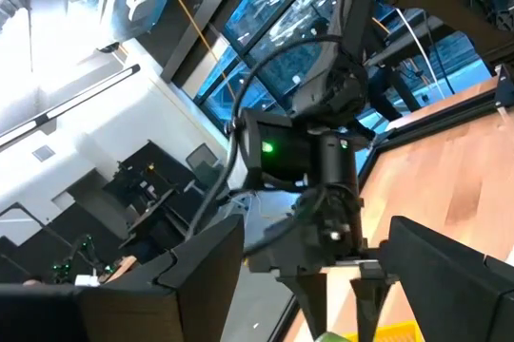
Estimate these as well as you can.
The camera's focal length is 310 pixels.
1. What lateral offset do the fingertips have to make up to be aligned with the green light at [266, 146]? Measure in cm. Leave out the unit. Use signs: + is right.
-2.8
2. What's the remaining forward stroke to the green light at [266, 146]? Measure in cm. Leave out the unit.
15.7
